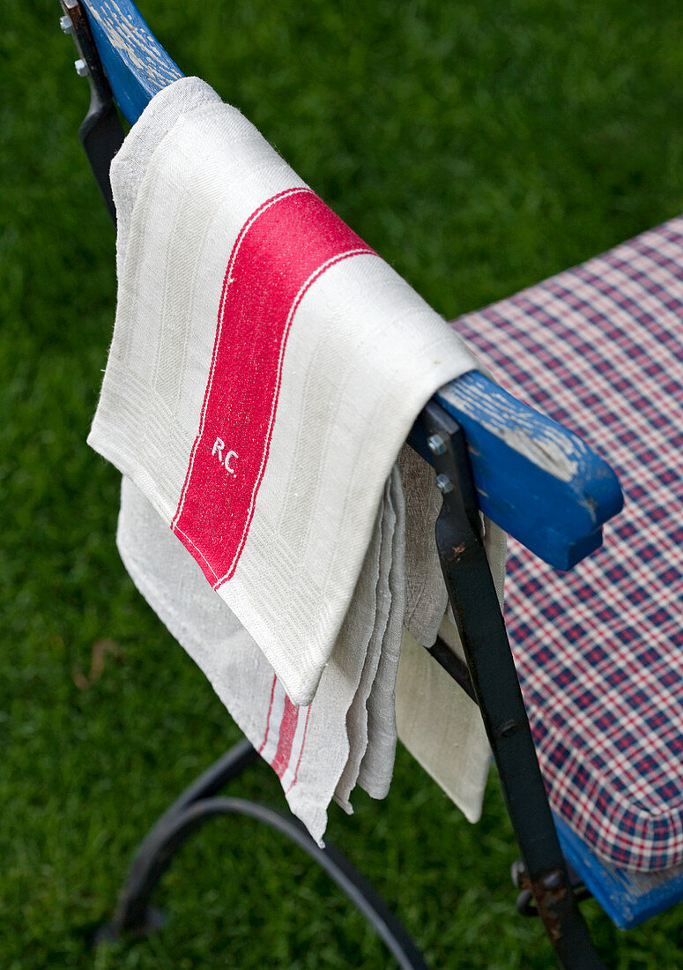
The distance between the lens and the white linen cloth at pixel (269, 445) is 87.2 cm.
